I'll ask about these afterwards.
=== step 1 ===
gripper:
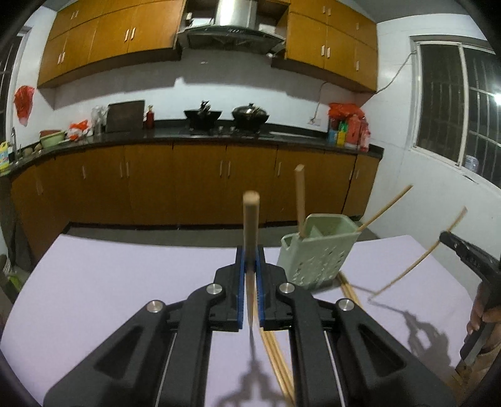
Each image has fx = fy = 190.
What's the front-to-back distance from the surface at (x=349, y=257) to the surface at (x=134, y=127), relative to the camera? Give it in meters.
1.04 metres behind.
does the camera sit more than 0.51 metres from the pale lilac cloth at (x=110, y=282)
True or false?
false
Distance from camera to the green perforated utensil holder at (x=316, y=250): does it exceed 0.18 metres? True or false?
true
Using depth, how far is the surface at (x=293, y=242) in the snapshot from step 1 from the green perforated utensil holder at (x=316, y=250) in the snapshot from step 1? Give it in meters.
It's about 0.04 metres.
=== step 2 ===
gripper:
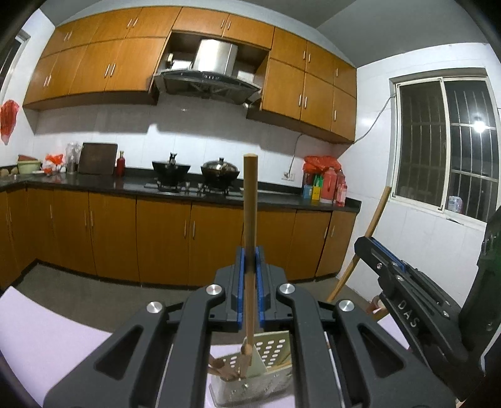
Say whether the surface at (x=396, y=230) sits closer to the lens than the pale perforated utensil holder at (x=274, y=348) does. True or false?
false
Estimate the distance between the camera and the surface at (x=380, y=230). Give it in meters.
Roughly 1.46 metres from the viewpoint.
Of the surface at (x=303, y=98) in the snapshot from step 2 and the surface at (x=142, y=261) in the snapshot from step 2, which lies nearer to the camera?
It's the surface at (x=142, y=261) in the snapshot from step 2.
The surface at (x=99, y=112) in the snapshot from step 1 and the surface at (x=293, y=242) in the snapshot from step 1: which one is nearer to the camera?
That's the surface at (x=293, y=242) in the snapshot from step 1.
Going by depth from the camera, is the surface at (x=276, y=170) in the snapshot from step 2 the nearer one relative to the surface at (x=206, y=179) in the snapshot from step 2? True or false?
false
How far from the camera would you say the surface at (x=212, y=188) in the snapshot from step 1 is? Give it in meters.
1.43 metres or so.
